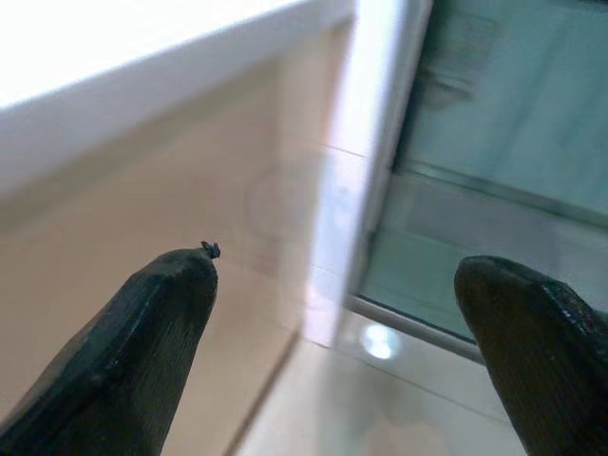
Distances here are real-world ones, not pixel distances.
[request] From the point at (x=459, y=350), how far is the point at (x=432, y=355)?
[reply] About 7.8 centimetres.
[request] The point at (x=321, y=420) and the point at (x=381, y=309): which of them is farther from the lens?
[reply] The point at (x=381, y=309).
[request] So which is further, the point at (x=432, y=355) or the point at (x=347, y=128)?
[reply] The point at (x=432, y=355).
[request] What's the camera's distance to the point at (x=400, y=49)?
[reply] About 52.2 centimetres.
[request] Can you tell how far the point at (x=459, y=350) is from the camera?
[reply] About 96.7 centimetres.
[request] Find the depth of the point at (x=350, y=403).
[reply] About 86.1 centimetres.
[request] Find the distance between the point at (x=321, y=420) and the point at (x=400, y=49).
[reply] About 73.5 centimetres.
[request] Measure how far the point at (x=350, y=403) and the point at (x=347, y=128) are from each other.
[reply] About 60.9 centimetres.
